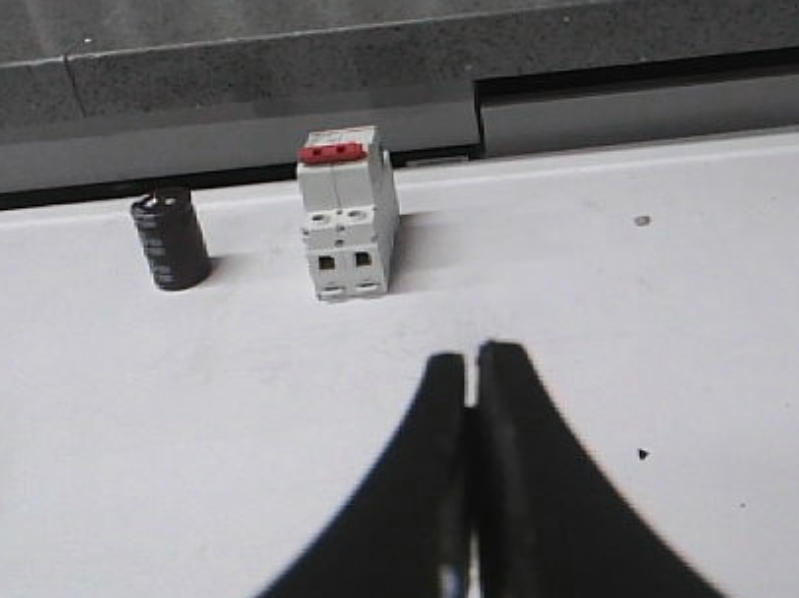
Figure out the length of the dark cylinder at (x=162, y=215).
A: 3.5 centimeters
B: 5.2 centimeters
B
